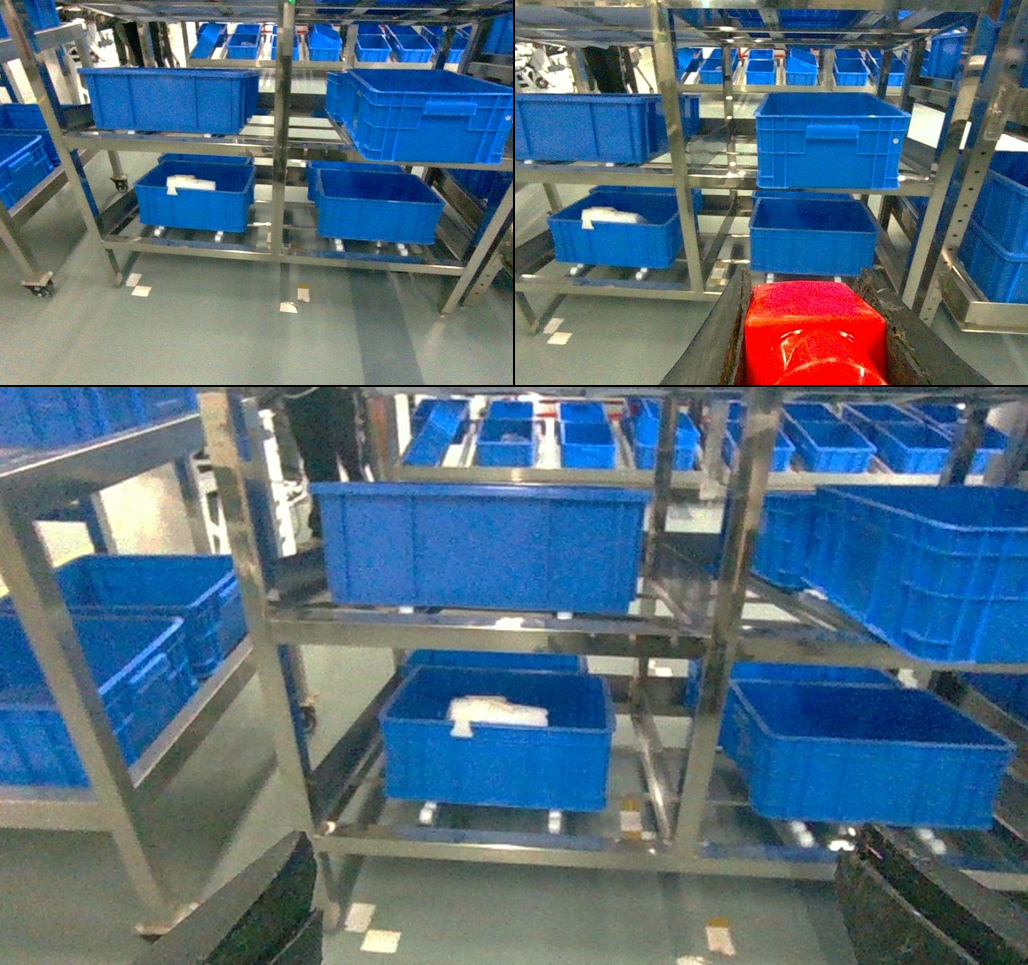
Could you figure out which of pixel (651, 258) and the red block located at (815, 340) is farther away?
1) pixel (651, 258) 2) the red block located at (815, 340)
1

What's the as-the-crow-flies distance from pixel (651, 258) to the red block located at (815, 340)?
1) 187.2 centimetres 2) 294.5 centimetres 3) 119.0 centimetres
3

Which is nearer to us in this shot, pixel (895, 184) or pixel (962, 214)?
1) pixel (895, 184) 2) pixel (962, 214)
1

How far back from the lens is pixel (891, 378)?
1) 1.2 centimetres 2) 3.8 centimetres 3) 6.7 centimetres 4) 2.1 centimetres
3

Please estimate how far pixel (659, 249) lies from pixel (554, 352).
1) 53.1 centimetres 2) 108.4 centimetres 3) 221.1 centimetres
1

